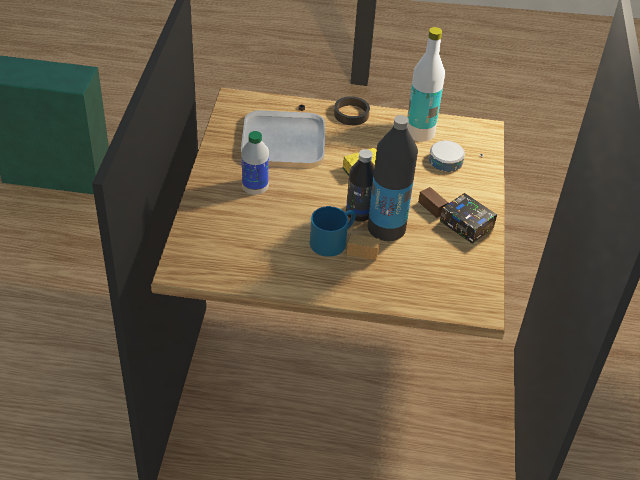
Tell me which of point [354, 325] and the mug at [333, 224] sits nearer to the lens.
the mug at [333, 224]
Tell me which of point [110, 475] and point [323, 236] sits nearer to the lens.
point [323, 236]
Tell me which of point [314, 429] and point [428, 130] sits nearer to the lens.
point [428, 130]
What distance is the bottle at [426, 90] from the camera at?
2.34 m
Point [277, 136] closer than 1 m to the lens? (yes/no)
no
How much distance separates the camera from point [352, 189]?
2.17 m
